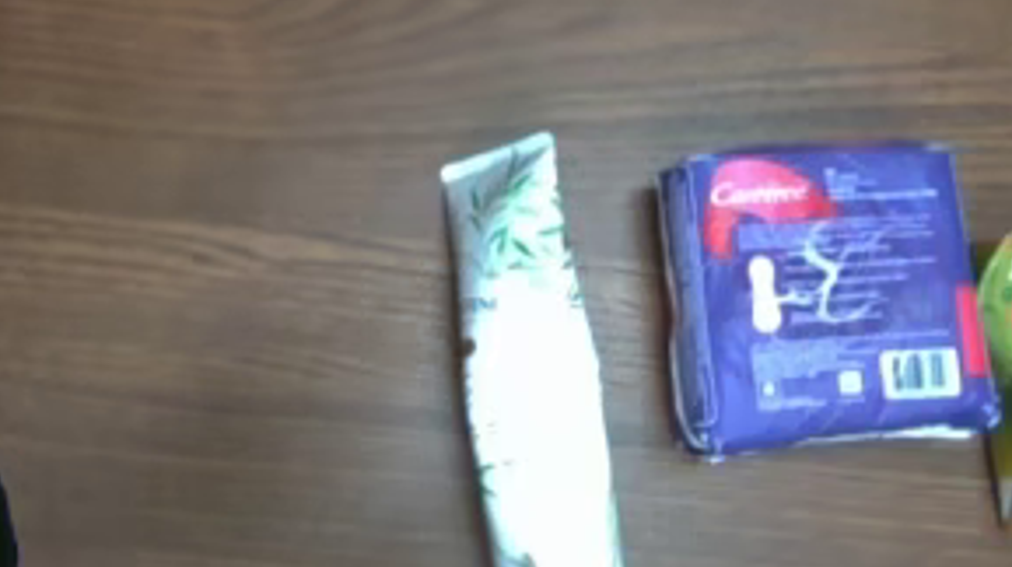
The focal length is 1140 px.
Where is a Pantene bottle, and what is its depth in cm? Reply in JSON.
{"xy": [527, 337], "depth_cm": 45.5}
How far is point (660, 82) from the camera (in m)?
0.548
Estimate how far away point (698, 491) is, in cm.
49.9
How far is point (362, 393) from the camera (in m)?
0.488
